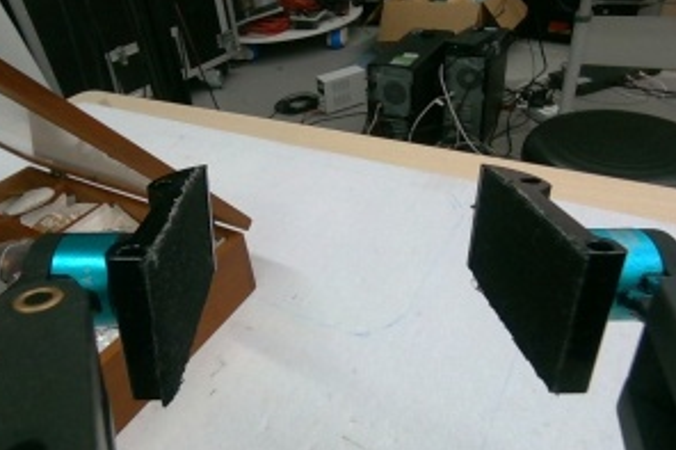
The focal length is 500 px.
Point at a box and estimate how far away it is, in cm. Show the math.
Location: (430, 5)
Opposite edges: (382, 13), (518, 0)
Size in pixels = √((518 − 382)² + (13 − 0)²) = 137 px
Real size ≈ 67.1 cm
Depth = focal length × real size / size in pixels = 500 × 67.1 / 137 = 244.9 cm
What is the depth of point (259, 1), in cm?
290.1
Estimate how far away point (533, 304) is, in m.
0.09
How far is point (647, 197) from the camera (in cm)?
41.1
